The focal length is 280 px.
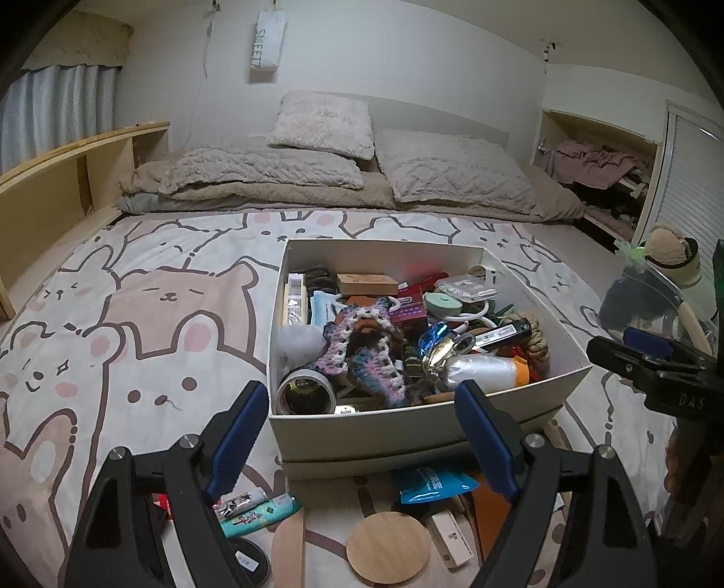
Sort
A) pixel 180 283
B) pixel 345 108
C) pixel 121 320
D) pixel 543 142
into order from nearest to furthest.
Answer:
pixel 121 320
pixel 180 283
pixel 345 108
pixel 543 142

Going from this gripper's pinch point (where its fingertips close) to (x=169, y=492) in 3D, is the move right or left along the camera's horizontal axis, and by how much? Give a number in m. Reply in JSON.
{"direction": "left", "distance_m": 0.049}

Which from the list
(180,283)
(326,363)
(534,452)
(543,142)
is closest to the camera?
(534,452)

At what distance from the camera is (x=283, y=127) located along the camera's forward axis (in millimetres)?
792

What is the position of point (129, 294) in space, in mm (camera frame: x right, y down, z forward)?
(-423, -30, 382)

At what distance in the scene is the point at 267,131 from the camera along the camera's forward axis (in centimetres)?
98.7

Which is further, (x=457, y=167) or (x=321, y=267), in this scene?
(x=457, y=167)

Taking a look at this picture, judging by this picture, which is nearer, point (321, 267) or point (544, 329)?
point (544, 329)

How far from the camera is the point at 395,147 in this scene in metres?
0.944

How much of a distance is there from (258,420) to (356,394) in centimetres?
14.9

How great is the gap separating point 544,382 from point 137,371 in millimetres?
455

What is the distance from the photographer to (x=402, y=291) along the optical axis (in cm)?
36.8

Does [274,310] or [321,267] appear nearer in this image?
[274,310]

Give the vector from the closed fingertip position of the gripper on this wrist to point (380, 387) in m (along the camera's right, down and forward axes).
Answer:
(0.016, 0.023, 0.070)

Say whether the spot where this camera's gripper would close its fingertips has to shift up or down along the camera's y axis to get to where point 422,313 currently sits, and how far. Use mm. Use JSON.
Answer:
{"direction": "up", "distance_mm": 31}

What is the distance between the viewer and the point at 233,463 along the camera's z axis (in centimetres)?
7.3

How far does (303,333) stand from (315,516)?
168mm

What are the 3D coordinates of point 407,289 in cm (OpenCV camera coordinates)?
(6.5, -2.8, 36.9)

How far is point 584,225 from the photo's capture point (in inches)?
40.23

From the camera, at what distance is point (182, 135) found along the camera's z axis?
0.880 metres

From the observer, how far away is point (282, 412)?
0.189 meters

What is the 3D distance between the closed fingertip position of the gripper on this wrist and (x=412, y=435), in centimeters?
9.2

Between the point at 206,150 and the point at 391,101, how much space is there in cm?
82.2

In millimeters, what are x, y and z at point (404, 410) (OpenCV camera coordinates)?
(29, 63, 165)

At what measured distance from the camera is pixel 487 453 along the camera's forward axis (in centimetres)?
7.6

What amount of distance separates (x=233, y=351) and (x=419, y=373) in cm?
24.4

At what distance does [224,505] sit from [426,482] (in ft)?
0.573
